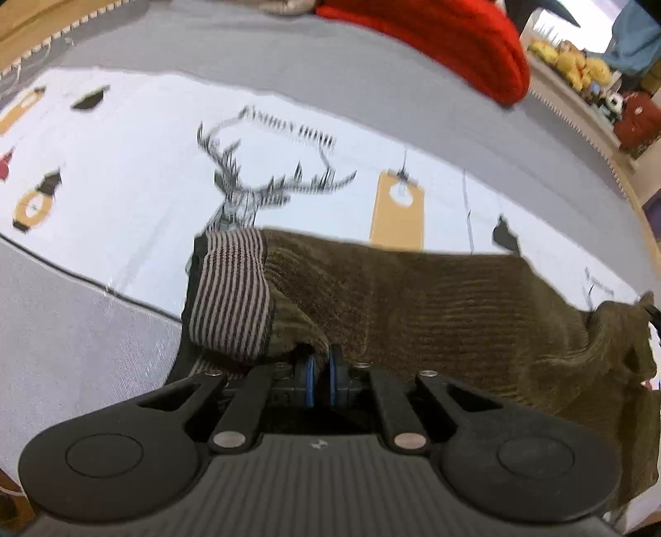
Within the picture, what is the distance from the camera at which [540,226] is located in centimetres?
41.3

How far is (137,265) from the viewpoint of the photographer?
222mm

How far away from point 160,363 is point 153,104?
319 mm

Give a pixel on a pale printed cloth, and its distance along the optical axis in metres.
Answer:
(124, 165), 0.256 metres

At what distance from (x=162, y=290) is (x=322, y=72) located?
1.399 feet

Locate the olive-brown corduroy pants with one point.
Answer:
(434,298)

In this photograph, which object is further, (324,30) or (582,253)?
(324,30)

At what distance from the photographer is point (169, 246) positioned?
0.777 ft

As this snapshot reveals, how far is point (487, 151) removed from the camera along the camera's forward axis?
46.4 centimetres

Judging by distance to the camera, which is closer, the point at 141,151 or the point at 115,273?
the point at 115,273

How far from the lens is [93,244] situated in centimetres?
21.6

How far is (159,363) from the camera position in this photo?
0.20m

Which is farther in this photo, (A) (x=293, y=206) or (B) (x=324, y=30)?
(B) (x=324, y=30)

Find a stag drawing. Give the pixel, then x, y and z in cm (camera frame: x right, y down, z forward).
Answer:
(239, 201), at (-7.8, -7.1, 27.6)

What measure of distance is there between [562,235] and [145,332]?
2.034 ft

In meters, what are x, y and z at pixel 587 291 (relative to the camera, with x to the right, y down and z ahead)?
(0.457, 0.024, 0.387)

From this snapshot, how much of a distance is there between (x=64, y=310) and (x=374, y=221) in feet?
1.00

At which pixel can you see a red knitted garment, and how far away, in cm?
(455,41), 51.9 cm

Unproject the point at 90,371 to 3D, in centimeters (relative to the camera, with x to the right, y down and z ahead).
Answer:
(-17.5, 7.1, 17.4)

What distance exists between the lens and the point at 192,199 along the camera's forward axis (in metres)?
0.26

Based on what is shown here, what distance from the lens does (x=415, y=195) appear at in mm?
347
